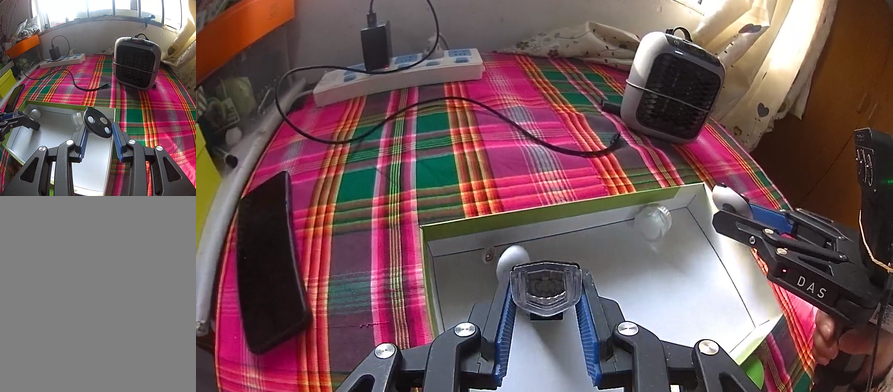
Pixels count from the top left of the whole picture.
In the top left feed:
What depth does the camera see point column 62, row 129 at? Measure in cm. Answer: 17 cm
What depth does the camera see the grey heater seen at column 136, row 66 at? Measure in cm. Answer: 20 cm
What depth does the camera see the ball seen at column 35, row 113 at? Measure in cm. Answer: 18 cm
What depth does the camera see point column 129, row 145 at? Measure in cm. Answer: 7 cm
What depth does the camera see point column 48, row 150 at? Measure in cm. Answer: 7 cm
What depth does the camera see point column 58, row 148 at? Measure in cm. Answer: 7 cm
